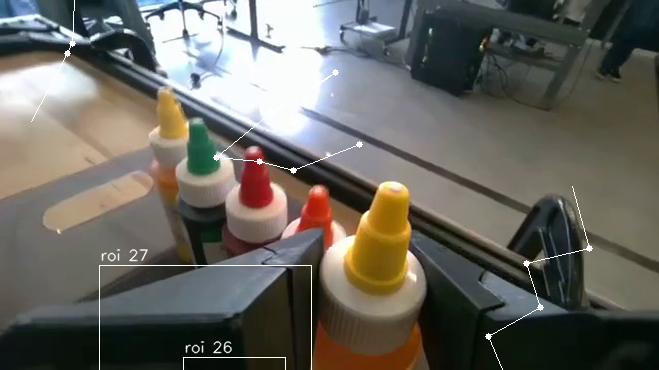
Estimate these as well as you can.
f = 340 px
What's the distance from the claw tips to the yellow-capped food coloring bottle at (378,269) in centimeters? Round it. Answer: around 3 centimetres
